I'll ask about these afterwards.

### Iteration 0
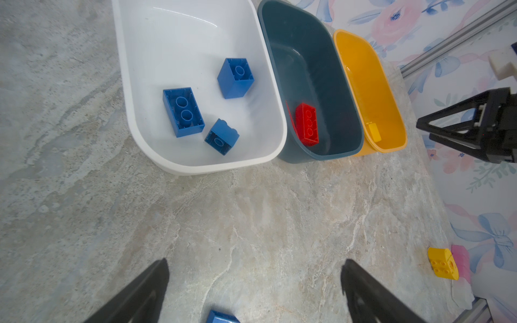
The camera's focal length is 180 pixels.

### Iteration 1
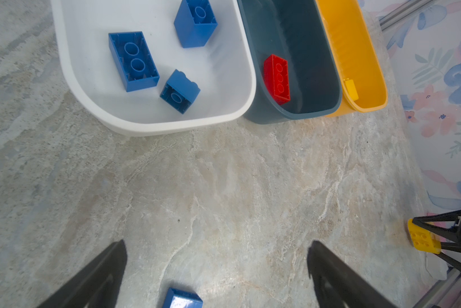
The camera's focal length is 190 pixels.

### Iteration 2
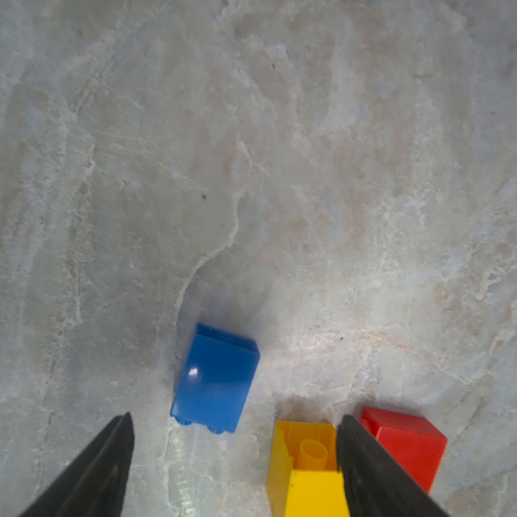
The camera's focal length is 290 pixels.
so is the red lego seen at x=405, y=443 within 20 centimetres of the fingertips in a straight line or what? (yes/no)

Yes.

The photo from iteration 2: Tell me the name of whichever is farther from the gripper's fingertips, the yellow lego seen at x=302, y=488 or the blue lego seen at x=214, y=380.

The yellow lego.

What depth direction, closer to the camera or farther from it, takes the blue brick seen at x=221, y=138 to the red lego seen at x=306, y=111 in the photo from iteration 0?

Farther.

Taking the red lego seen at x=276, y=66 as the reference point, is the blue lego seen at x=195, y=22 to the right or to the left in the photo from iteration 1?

Left.

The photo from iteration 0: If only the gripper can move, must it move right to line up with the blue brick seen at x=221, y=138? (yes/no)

No.

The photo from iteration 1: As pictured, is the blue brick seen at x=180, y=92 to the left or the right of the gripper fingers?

Left.

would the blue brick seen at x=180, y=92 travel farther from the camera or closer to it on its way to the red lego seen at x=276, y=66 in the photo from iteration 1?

Farther.

